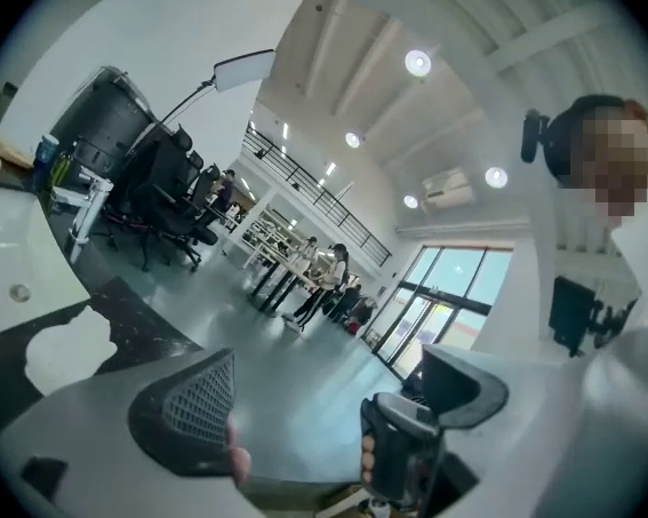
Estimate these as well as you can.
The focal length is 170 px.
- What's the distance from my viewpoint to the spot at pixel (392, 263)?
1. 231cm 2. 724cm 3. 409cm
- 2. 724cm
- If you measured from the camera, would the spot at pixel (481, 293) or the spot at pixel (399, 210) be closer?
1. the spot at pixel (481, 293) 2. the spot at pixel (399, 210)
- 1. the spot at pixel (481, 293)
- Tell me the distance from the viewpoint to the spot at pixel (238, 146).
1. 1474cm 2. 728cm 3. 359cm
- 3. 359cm
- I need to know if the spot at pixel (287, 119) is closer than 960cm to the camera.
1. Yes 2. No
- 1. Yes
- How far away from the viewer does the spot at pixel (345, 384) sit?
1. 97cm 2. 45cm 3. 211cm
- 3. 211cm
